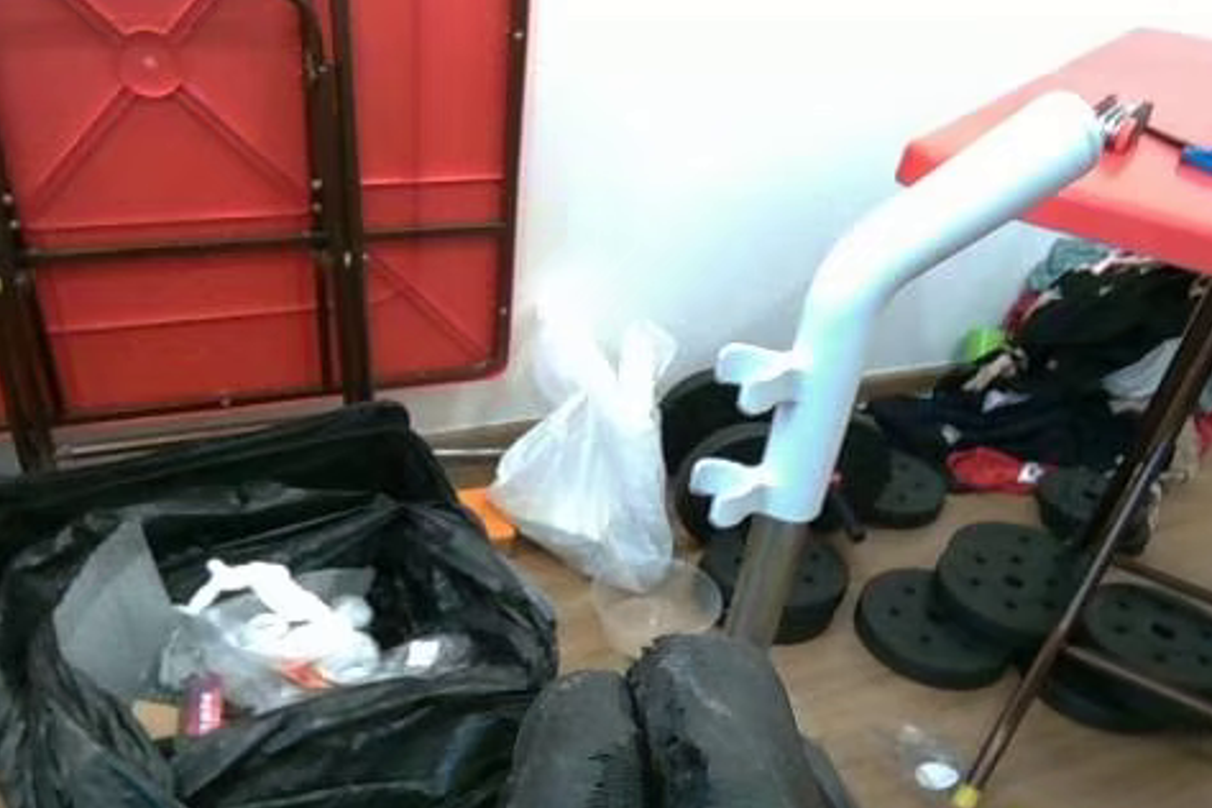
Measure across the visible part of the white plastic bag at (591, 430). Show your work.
Actual size ≈ 29.4 cm
Edge pixels: (576, 567), (601, 351)
Size in the image = √((601 - 576)² + (567 - 351)²) = 217 px
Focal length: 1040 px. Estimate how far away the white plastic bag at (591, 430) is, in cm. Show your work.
Distance = focal length · actual size / size in the image = 1040 · 29.4 / 217 = 140.9 cm
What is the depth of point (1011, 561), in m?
1.421
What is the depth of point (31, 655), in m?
0.864
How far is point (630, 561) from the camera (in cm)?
137.6
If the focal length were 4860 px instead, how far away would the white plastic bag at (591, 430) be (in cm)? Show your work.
Distance = focal length · actual size / size in the image = 4860 · 29.4 / 217 = 658.5 cm
